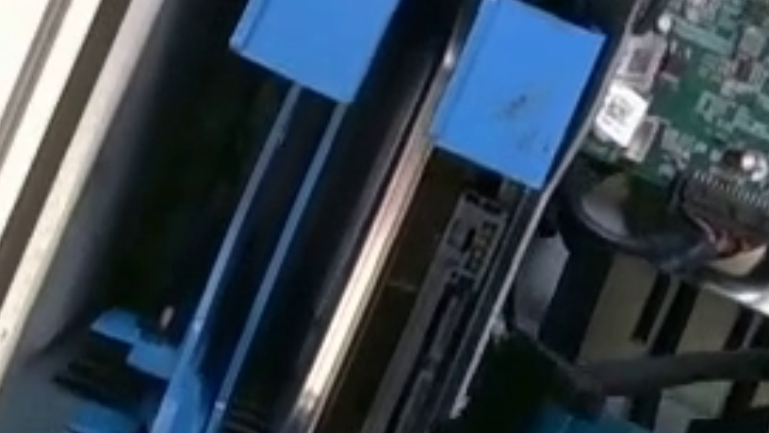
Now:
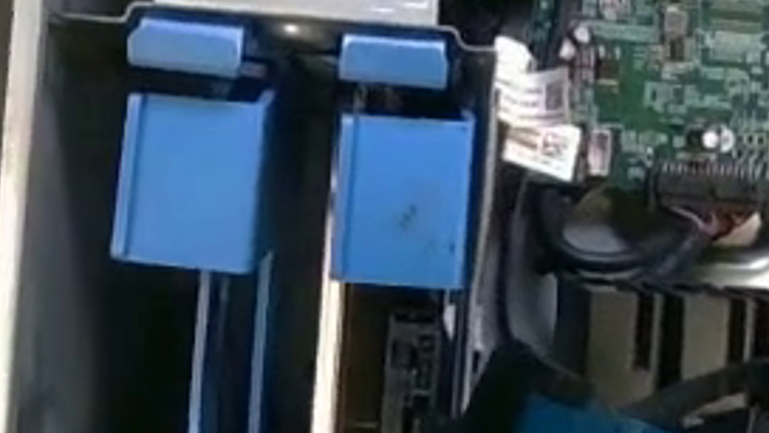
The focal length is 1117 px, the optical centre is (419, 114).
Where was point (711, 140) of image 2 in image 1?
[747, 163]
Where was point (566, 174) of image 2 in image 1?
[622, 139]
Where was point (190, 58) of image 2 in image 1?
out of view
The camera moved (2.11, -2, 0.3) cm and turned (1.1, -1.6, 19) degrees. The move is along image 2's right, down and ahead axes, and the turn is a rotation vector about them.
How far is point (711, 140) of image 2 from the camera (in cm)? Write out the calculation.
Same point in image 1: (747, 163)
Lens distortion: small
With the camera's turn undone = (747, 163) rotated by (-1.1, 1.6, -19) degrees = (782, 69)
Parallax in x = 782 − 711 = 71 px
Pixels from centre = 782 − 419 = 363 px
Depth = (focal length × move right − pixels from centre × move ahead) ÷ parallax = (1117 × 2.11 − 363 × 0.3) ÷ 71 = (2356.87 − 108.9) ÷ 71 = 2247.97 ÷ 71 = 31.7 cm
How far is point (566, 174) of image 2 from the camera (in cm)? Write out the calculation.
Same point in image 1: (622, 139)
Lens distortion: small
With the camera's turn undone = (622, 139) rotated by (-1.1, 1.6, -19) degrees = (654, 87)
Parallax in x = 654 − 566 = 88 px
Pixels from centre = 654 − 419 = 235 px
Depth = (focal length × move right − pixels from centre × move ahead) ÷ parallax = (1117 × 2.11 − 235 × 0.3) ÷ 88 = (2356.87 − 70.5) ÷ 88 = 2286.37 ÷ 88 = 26.0 cm
